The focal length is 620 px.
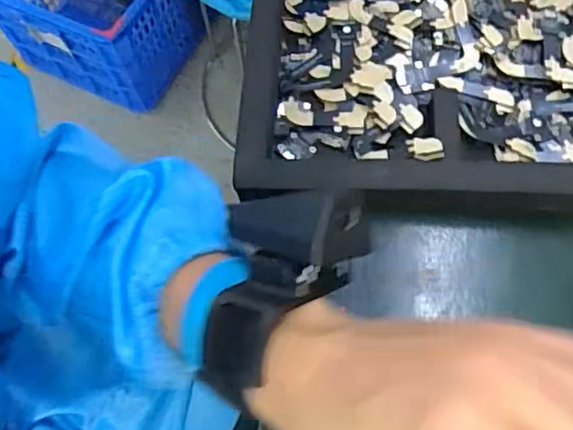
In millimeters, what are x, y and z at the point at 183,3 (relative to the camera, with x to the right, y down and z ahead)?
(-208, -428, 1229)

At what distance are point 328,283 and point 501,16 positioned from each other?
0.823 ft

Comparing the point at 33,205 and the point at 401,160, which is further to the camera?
the point at 401,160

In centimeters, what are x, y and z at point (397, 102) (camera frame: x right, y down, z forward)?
(7.2, -7.3, 40.0)

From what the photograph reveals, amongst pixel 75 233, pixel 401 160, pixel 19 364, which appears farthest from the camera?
pixel 19 364

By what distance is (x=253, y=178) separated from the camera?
1.249ft

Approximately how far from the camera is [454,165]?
1.207 feet

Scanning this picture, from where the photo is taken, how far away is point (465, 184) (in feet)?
1.19

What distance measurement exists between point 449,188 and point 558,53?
0.13 meters

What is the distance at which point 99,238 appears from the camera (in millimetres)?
315

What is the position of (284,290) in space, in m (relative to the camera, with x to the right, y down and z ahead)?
(-0.001, 0.032, 0.270)

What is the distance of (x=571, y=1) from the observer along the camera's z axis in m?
0.42

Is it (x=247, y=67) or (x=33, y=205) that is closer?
(x=33, y=205)

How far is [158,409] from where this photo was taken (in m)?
0.48

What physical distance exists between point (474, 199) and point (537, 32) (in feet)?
0.44

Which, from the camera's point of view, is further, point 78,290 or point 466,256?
point 466,256

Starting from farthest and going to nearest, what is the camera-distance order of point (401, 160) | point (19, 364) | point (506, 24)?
1. point (19, 364)
2. point (506, 24)
3. point (401, 160)

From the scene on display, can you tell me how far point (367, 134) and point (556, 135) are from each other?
118mm

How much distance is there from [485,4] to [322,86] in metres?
0.13

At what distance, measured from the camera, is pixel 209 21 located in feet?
4.27

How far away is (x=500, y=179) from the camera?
0.36m

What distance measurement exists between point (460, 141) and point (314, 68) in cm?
11.0

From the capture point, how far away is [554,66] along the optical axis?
399 mm
